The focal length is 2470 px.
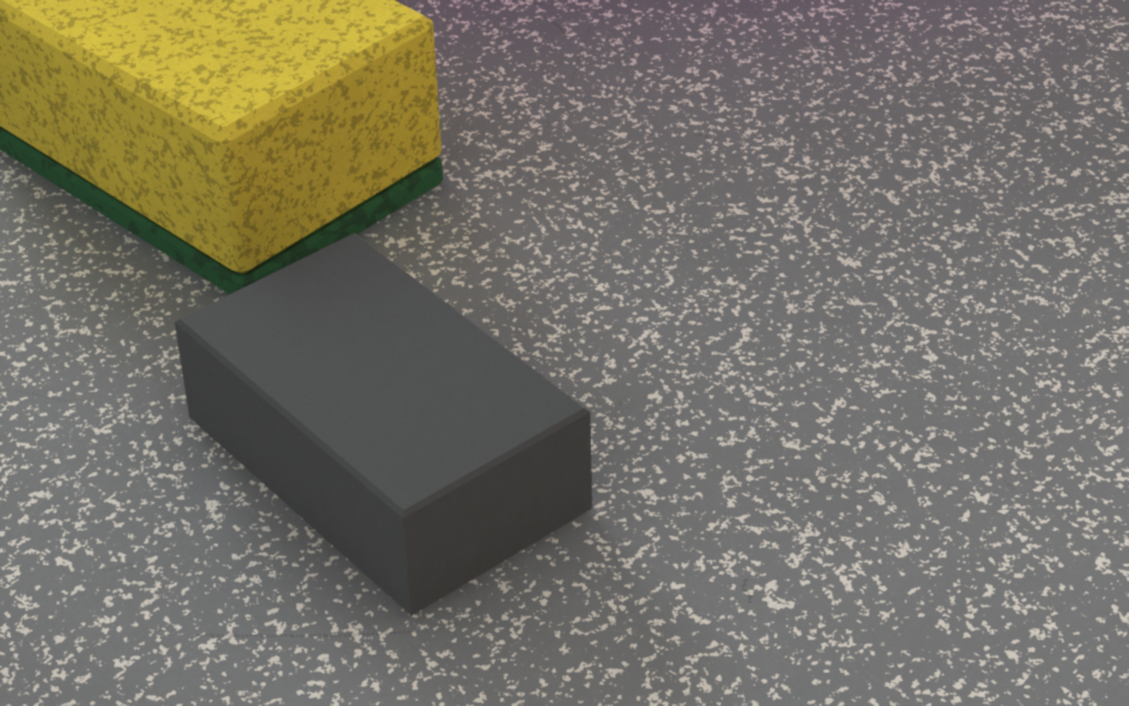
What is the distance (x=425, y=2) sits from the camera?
567 mm

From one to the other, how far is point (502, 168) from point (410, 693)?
0.15 metres

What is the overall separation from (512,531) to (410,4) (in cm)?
18.4

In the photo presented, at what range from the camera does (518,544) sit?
1.395 feet

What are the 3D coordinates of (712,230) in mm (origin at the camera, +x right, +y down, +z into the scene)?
(30, -25, 498)

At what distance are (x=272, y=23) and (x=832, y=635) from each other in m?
0.17

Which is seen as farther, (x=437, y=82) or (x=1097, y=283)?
(x=437, y=82)

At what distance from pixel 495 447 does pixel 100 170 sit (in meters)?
0.13

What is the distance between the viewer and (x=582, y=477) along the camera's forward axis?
42.8 centimetres

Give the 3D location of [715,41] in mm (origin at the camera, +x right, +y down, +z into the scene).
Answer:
(34, -70, 552)

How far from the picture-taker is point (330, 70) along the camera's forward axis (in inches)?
18.62

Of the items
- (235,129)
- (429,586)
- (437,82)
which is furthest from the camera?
(437,82)

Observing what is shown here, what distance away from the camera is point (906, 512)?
0.43m

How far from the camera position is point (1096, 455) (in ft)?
1.46

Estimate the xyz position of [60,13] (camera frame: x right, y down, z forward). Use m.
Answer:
(-0.100, -0.067, 0.490)

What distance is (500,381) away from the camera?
1.396ft

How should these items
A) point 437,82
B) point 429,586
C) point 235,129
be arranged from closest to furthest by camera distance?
1. point 429,586
2. point 235,129
3. point 437,82

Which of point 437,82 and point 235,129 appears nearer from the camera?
point 235,129

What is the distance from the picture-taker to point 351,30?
48.3cm

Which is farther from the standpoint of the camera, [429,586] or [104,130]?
[104,130]

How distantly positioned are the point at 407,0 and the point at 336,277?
13.7 centimetres

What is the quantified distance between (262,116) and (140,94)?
0.03m

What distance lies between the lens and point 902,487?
1.438ft
